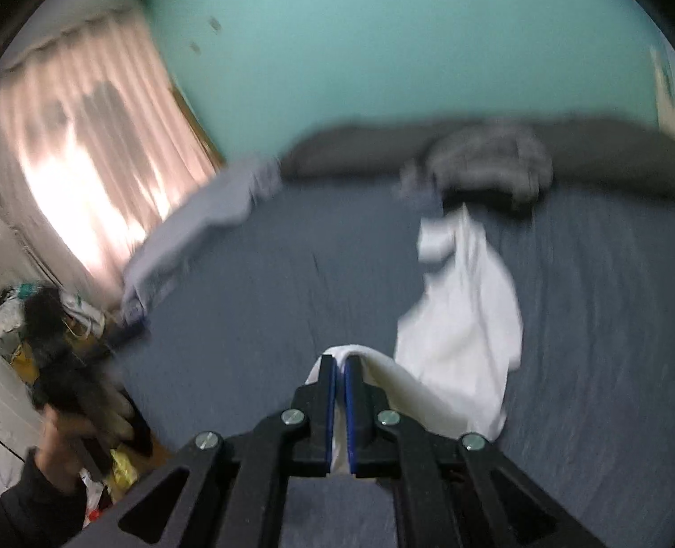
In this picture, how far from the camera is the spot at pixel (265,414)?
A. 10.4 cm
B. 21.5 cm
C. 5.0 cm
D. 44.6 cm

D

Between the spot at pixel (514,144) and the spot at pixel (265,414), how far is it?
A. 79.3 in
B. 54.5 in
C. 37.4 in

C

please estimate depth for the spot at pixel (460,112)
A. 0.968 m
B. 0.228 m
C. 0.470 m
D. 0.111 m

A

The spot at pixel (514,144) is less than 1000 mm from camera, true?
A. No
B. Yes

B

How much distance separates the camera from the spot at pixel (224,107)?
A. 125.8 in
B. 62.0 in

B

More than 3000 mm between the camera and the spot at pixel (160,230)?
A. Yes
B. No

B

